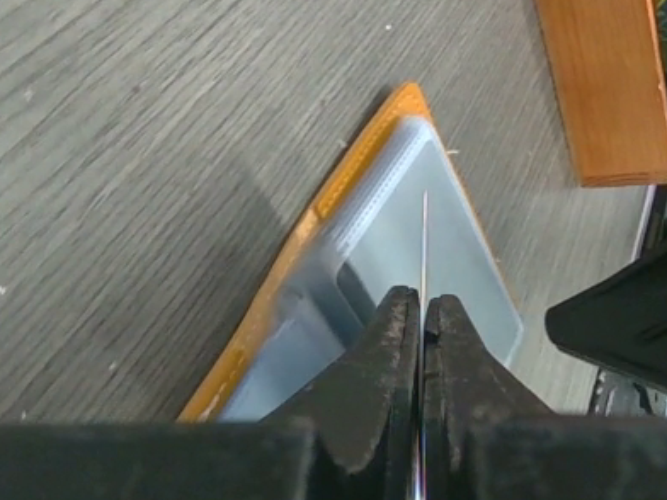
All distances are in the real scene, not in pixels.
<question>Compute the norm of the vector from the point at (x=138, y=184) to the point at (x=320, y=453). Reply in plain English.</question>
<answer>They're about 0.115 m apart.</answer>
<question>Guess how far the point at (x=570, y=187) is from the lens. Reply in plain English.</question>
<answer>Depth: 0.344 m.</answer>
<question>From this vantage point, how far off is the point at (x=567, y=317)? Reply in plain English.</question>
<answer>Close to 0.247 m.</answer>
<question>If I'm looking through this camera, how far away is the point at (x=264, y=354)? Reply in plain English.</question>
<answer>The camera is 0.163 m from the point at (x=264, y=354).</answer>
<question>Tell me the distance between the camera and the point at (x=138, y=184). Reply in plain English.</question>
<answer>That's 0.147 m.</answer>
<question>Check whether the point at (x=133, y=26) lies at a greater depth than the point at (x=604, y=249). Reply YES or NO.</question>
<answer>NO</answer>
